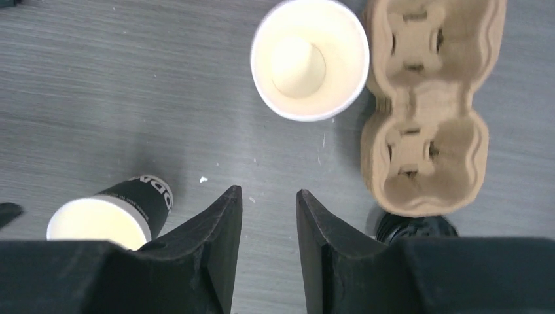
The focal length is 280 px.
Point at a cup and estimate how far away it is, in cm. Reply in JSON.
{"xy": [290, 52], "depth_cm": 30.7}
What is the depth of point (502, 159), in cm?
34.2
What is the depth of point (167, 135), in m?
0.334
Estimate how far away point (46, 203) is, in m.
0.356
